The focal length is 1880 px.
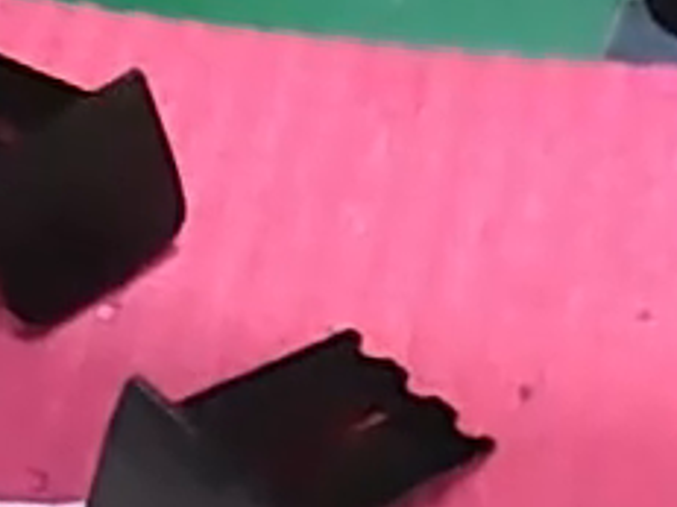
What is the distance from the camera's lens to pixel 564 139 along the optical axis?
0.350m

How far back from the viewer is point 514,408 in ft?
1.039

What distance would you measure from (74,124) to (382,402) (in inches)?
2.74

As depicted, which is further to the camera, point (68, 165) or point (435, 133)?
point (435, 133)

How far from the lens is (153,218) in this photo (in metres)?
0.325

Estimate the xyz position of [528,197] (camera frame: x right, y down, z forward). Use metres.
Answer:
(0.034, -0.010, 0.344)

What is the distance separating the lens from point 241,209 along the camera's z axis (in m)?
0.341

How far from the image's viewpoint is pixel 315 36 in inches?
14.48

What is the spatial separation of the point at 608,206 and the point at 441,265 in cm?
3.2

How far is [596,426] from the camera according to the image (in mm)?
315

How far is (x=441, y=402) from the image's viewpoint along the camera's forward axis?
31.6 cm

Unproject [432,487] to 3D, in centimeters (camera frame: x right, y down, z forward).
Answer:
(1.5, 3.8, 30.7)

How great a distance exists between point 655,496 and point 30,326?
10.8cm

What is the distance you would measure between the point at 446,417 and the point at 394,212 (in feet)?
0.147

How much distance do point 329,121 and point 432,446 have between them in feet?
0.239

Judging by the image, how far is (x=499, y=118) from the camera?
352 millimetres

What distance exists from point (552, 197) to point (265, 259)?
0.053 m

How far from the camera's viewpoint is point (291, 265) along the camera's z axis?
1.098ft

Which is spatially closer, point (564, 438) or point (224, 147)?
point (564, 438)

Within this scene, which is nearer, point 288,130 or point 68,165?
point 68,165

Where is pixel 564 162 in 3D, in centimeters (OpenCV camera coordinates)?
(4.0, -1.6, 34.7)
